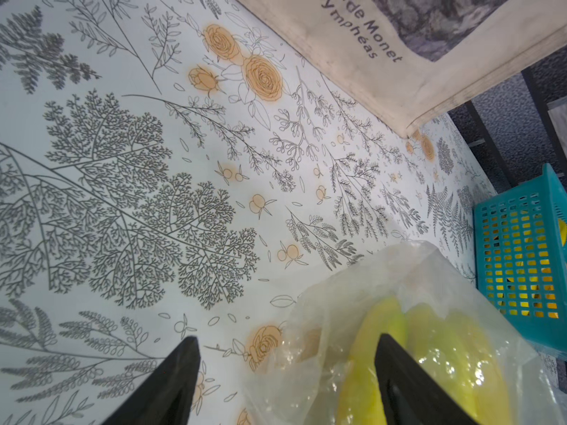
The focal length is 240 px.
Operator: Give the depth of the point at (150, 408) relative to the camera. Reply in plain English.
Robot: About 6.3 centimetres from the camera.
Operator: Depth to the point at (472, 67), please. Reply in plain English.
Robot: Approximately 24.1 centimetres.
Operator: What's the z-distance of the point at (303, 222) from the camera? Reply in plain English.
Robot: About 20.6 centimetres.
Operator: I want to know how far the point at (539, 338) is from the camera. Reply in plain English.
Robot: The point at (539, 338) sits about 30.4 centimetres away.
